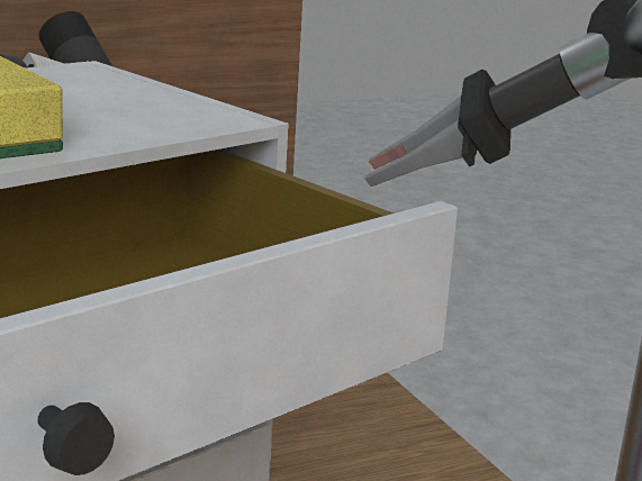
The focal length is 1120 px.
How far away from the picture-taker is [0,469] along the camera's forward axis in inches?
17.06

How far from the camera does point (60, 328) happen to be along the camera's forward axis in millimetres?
434

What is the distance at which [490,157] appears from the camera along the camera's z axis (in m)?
1.030

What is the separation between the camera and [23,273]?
674 mm

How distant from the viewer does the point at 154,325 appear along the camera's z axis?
0.467 meters

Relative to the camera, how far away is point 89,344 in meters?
0.446

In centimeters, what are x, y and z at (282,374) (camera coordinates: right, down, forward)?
(-1.8, 6.4, 53.3)

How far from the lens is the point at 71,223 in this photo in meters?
0.688

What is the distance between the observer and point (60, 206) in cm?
67.8

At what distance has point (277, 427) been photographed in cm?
130.9
